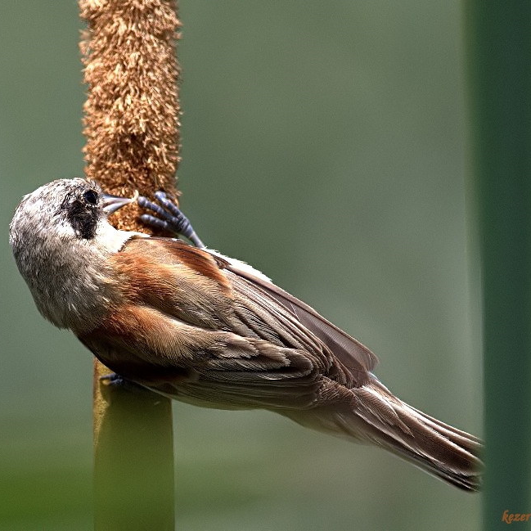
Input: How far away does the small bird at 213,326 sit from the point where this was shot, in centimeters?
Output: roughly 22.5 centimeters
